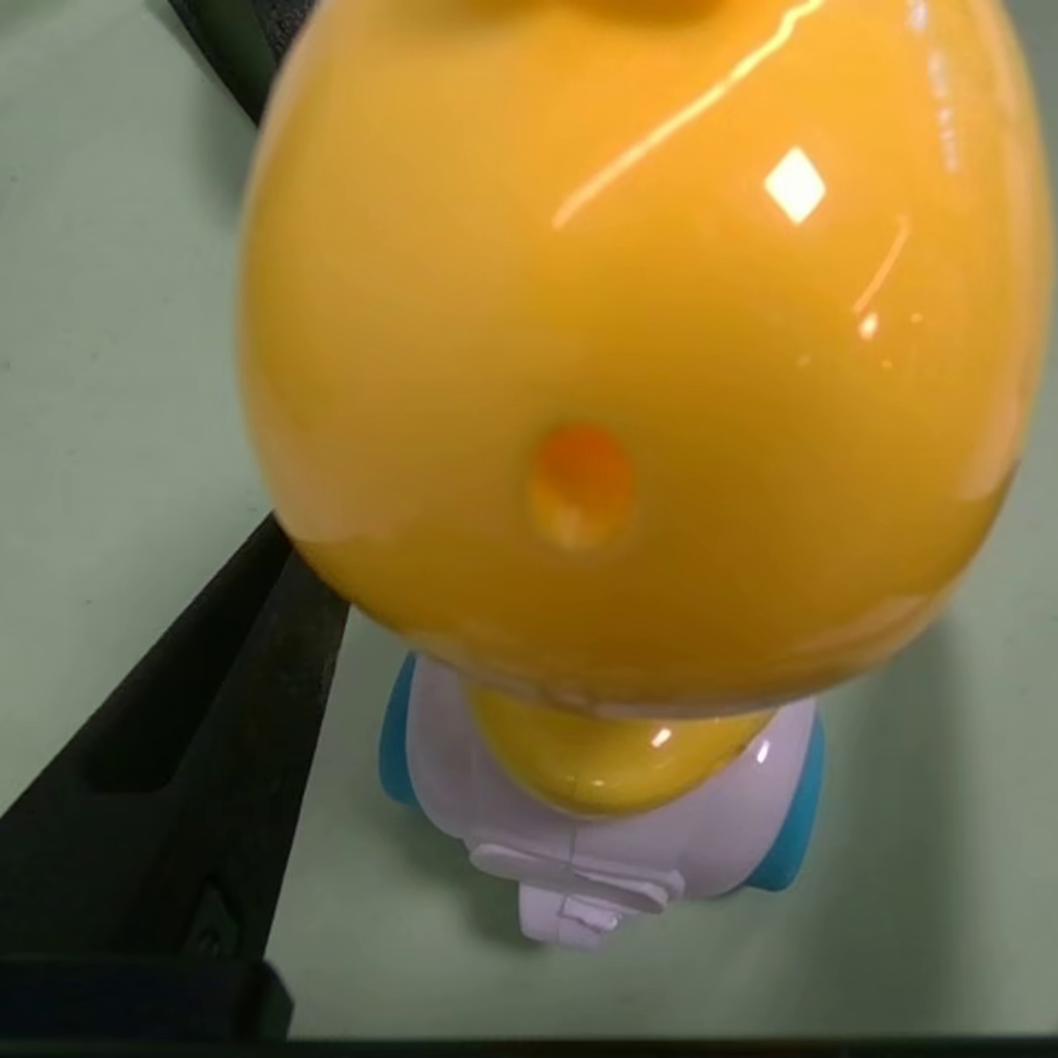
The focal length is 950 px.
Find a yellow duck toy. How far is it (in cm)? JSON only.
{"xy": [648, 247], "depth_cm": 4.6}
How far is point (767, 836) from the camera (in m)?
0.112
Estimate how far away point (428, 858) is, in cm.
13.8
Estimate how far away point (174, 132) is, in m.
0.182
